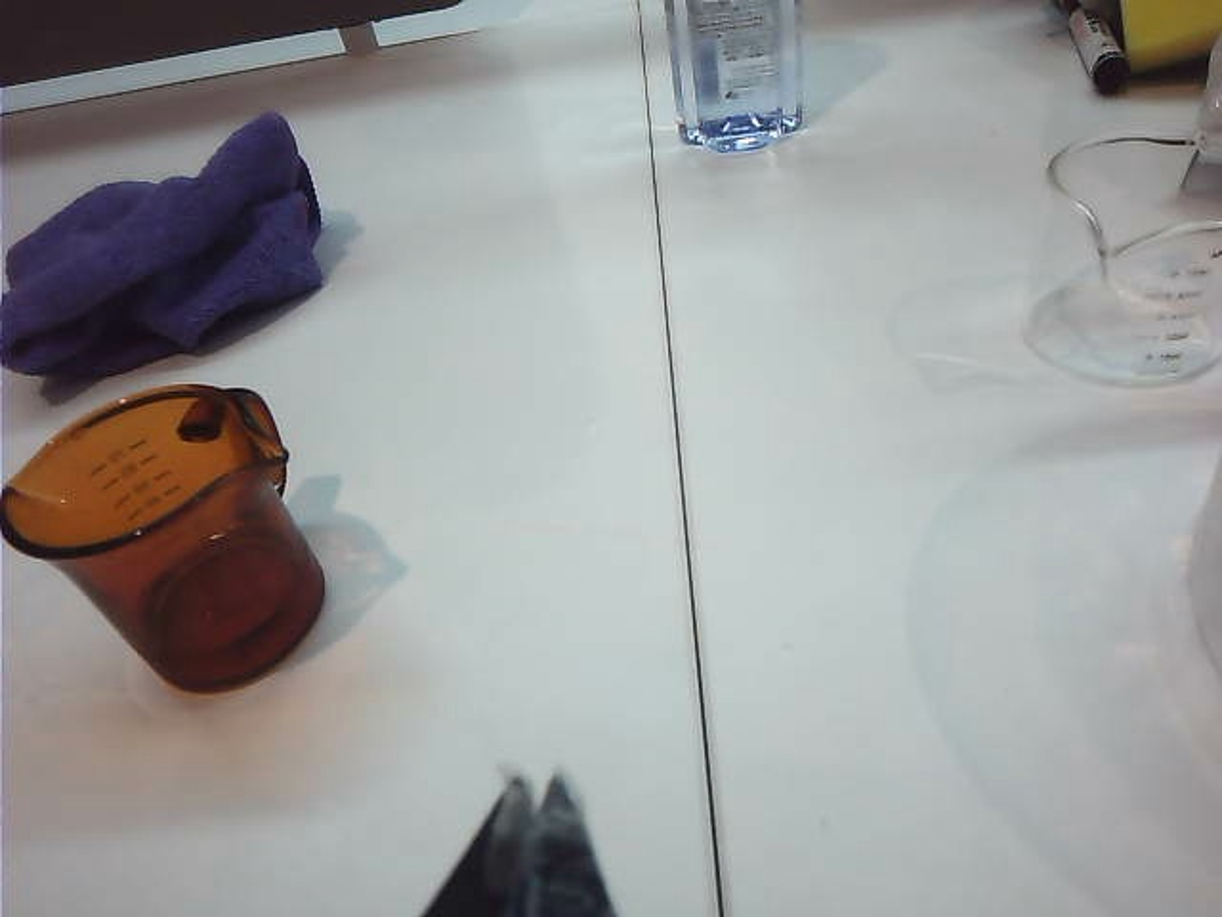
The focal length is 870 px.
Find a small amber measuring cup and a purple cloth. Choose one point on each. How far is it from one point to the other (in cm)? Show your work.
Small amber measuring cup: pixel (180, 449), depth ≈ 23.5 cm
Purple cloth: pixel (125, 277), depth ≈ 33.7 cm
Difference in the image plane ≈ 9.9 cm
Depth difference = 33.7 - 23.5 = 10.2 cm
Total distance = √(difference in the image plane² + depth difference²) = √(9.9² + 10.2²) = 14.2 cm
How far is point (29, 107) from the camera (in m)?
0.665
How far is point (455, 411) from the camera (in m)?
0.306
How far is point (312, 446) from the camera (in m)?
0.304
